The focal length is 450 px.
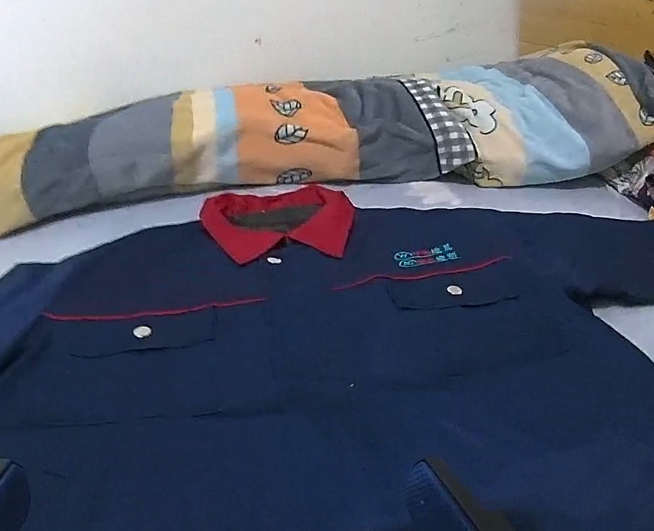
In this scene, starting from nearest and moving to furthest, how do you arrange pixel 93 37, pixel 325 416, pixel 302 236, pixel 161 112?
pixel 325 416
pixel 302 236
pixel 161 112
pixel 93 37

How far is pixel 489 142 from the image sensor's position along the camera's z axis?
2.088 feet

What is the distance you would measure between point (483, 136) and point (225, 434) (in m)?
0.577

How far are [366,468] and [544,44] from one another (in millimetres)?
1327

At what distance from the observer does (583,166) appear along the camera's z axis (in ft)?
2.102

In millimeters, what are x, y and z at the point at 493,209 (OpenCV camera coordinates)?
(222, -78, 562)

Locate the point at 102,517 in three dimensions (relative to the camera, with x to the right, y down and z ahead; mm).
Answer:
(-115, 134, 189)

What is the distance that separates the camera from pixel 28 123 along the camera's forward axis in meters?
0.902

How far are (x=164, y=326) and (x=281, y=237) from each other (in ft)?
0.539

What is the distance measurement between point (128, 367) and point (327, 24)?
40.46 inches

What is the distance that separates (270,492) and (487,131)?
0.604 m

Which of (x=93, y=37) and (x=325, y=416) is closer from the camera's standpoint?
(x=325, y=416)

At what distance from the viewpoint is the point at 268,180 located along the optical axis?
2.044 ft

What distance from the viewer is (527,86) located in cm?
72.9

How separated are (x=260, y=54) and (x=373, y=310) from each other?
2.919ft

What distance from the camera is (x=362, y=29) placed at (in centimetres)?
106.9

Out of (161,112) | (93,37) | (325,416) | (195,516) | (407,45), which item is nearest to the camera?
(195,516)

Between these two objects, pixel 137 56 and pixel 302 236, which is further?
pixel 137 56

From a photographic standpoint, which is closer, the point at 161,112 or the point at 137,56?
the point at 161,112

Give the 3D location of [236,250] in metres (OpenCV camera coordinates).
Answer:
(-0.091, -0.016, 0.449)

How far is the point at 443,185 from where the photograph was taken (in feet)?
2.138

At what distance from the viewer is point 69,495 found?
19.6 cm

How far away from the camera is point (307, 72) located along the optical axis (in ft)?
3.560
